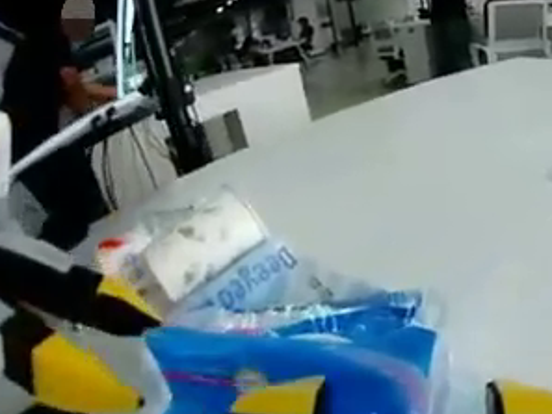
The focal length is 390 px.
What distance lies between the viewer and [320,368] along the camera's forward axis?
14.7 centimetres

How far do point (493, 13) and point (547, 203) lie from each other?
2.550 meters

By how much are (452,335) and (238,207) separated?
6.33 inches

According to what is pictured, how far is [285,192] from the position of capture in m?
0.425

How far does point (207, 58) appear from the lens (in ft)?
17.832

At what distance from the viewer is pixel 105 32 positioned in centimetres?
430.8

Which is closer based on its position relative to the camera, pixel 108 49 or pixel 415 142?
pixel 415 142

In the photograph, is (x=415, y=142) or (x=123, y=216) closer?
(x=415, y=142)

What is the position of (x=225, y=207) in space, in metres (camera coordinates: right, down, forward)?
(-0.035, 0.000, 0.272)

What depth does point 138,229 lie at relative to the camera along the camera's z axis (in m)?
0.317

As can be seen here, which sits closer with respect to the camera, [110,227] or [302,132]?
[110,227]

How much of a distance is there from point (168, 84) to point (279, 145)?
25.0 centimetres

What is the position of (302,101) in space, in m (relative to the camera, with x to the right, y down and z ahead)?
(0.123, -0.569, 2.062)

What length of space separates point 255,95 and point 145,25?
1.374m

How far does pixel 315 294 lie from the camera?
0.751 ft

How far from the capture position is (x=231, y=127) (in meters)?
1.978

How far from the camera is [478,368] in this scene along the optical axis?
155 mm
